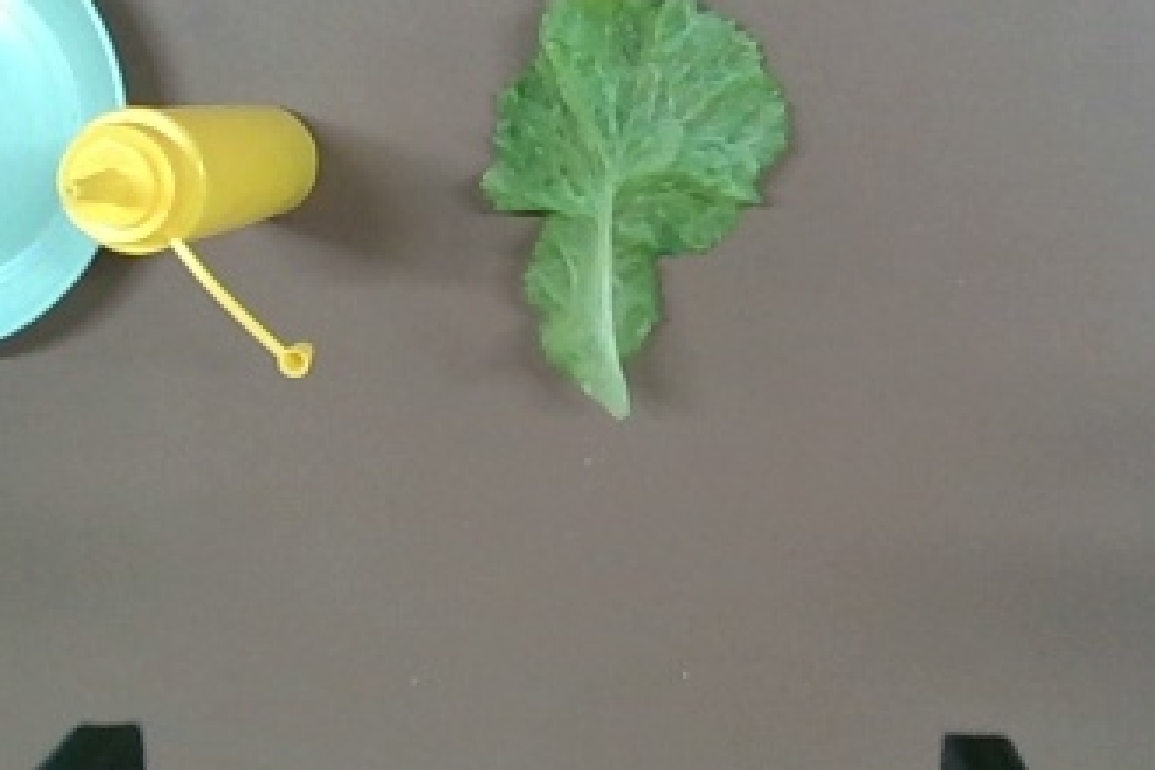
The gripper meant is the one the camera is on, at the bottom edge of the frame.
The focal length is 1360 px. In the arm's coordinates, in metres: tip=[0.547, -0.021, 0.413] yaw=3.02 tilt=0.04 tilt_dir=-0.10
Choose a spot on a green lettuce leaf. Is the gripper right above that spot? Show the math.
Green lettuce leaf: at (642, 127)
Going straight down, the gripper lands at: (651, 303)
Gap right in the picture ≈ -0.003 m
Gap up in the picture ≈ 0.072 m
Picture right, in the arm's axes = (cos(yaw), sin(yaw)) = (cos(3.02), sin(3.02)) = (-0.993, 0.121)
Picture up, in the arm's axes = (-sin(yaw), cos(yaw)) = (-0.121, -0.993)
Move = gap right × picture right + gap up × picture up = -0.003 × (-0.993, 0.121) + 0.072 × (-0.121, -0.993) = (-0.006, -0.072) m
Target = tip + move = (0.547, -0.021) + (-0.006, -0.072) = (0.541, -0.093) m
Distance to move = √((-0.006)² + (-0.072)²) = 0.072 m
Lined up (within 0.02 m)? 0.072 ≥ 0.02, so no
